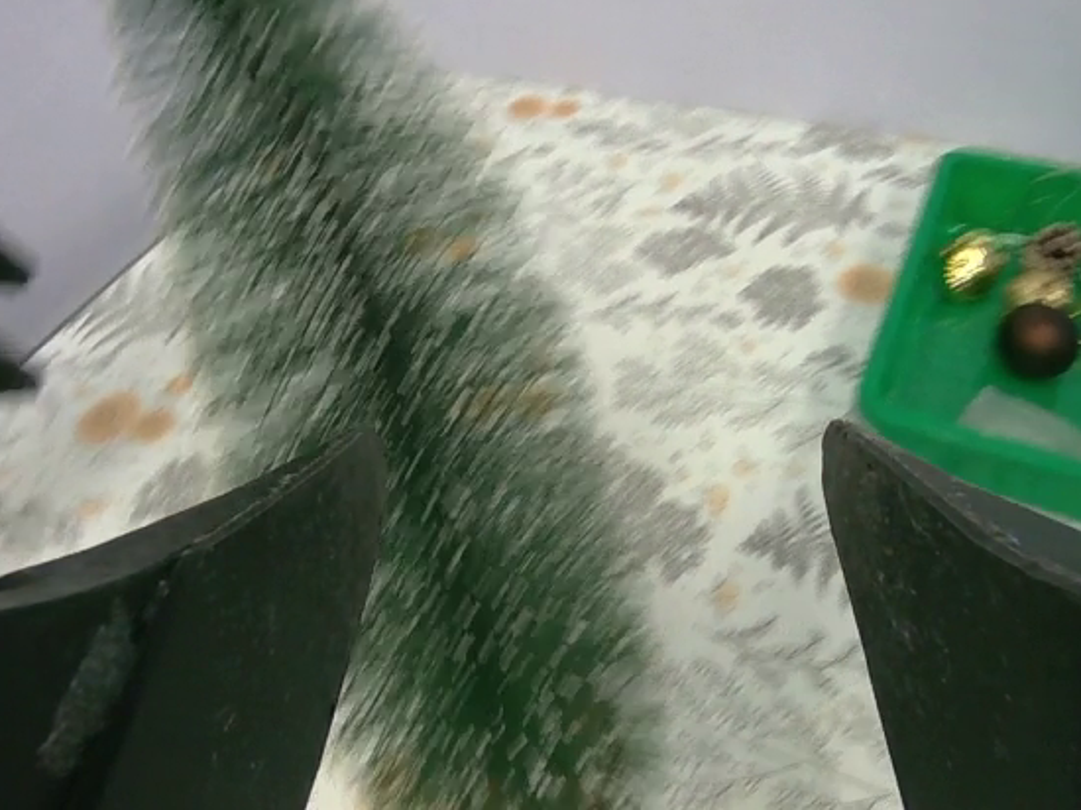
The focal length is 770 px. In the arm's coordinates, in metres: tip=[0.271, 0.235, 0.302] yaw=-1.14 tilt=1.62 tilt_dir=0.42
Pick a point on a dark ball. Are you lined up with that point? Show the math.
Dark ball: at (1040, 339)
Spot straight below the gripper: (708, 803)
Error right in the image ≈ 0.221 m
Error up in the image ≈ 0.224 m
Image right, in the arm's axes = (cos(yaw), sin(yaw)) = (cos(-1.14), sin(-1.14)) = (0.418, -0.909)
Image up, in the arm's axes = (-sin(yaw), cos(yaw)) = (0.909, 0.418)
Move = error right · image right + error up · image up = 0.221 · (0.418, -0.909) + 0.224 · (0.909, 0.418) = (0.296, -0.107) m
Target = tip + move = (0.271, 0.235) + (0.296, -0.107) = (0.567, 0.128) m
Distance to move = √(0.296² + (-0.107)²) = 0.315 m
Lined up (within 0.02 m)? 0.315 ≥ 0.02, so no
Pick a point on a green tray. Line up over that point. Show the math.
Green tray: at (930, 362)
Spot straight below the gripper: (708, 803)
Error right in the image ≈ 0.167 m
Error up in the image ≈ 0.244 m
Image right, in the arm's axes = (cos(yaw), sin(yaw)) = (cos(-1.14), sin(-1.14)) = (0.418, -0.909)
Image up, in the arm's axes = (-sin(yaw), cos(yaw)) = (0.909, 0.418)
Move = error right · image right + error up · image up = 0.167 · (0.418, -0.909) + 0.244 · (0.909, 0.418) = (0.292, -0.050) m
Target = tip + move = (0.271, 0.235) + (0.292, -0.050) = (0.563, 0.185) m
Distance to move = √(0.292² + (-0.050)²) = 0.296 m
Lined up before moving (within 0.02 m)? 0.296 ≥ 0.02, so no
